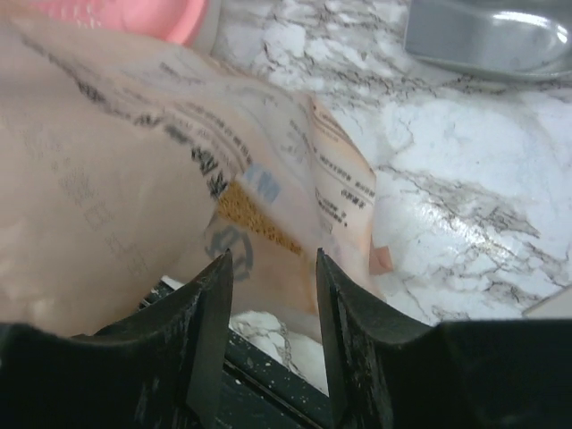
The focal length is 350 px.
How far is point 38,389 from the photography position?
3.7 cm

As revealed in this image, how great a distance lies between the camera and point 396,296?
0.971 feet

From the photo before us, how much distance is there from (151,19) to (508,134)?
288 mm

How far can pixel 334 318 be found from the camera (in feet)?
0.271

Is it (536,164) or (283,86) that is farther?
(283,86)

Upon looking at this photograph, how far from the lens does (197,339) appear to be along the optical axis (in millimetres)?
85

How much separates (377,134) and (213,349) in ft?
0.821

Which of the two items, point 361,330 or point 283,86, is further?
point 283,86

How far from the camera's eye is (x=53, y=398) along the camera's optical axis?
0.039 m

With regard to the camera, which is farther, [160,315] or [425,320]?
[425,320]

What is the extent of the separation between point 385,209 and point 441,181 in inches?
1.99

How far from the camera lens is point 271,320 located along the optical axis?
31.6 centimetres

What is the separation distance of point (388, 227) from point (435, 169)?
0.062 m

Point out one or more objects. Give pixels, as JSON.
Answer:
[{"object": "bag", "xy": [135, 171]}]

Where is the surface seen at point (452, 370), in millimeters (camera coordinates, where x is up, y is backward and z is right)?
(-14, -32, 15)

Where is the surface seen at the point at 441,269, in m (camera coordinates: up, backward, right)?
(-0.044, -0.289, 0.126)

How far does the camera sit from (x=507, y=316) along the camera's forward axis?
10.93 inches

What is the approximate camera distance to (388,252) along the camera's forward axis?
0.977 ft
